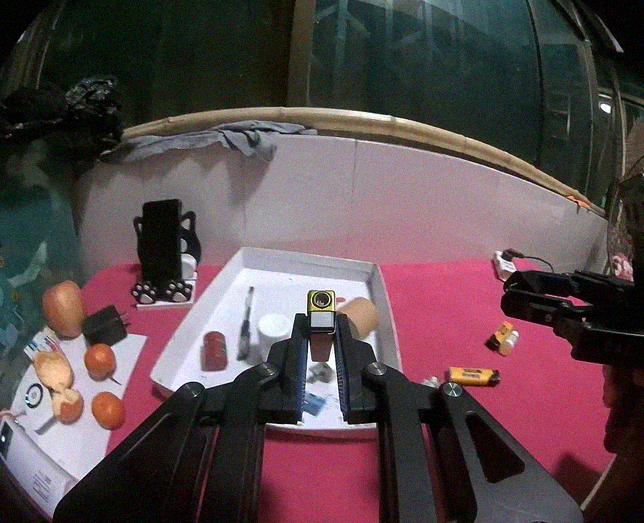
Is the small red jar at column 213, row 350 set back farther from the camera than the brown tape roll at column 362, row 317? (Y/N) N
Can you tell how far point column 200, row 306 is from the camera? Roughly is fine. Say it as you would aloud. three hundred two millimetres
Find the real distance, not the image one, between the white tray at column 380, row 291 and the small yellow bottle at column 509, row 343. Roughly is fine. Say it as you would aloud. two hundred twenty-nine millimetres
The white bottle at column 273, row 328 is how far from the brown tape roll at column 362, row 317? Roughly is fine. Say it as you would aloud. one hundred nine millimetres
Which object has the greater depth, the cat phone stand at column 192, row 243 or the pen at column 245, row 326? the cat phone stand
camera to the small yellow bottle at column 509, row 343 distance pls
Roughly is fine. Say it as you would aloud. two hundred seventy-nine millimetres
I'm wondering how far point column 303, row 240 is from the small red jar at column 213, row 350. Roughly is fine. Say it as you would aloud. two hundred seventy-four millimetres
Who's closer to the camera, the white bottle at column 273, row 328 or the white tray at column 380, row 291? the white bottle
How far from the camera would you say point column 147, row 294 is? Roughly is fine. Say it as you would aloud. three hundred eight millimetres
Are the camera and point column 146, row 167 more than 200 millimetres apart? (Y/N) Y
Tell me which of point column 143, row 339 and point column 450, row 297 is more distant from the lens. point column 450, row 297
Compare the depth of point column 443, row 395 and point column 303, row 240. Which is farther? point column 303, row 240
